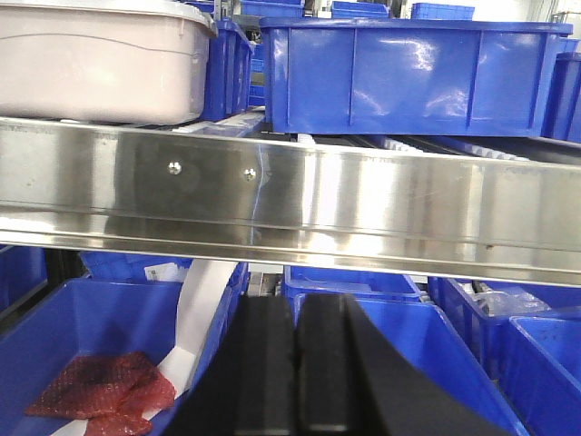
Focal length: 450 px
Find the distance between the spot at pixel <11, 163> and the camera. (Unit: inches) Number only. 13.1
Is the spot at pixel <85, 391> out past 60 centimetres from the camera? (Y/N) Y.
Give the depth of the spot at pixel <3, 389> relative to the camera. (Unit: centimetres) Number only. 71.9
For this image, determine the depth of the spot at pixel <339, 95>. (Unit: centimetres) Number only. 68.2
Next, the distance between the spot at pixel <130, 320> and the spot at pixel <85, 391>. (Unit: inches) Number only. 6.2
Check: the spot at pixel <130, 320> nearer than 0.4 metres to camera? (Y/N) N.
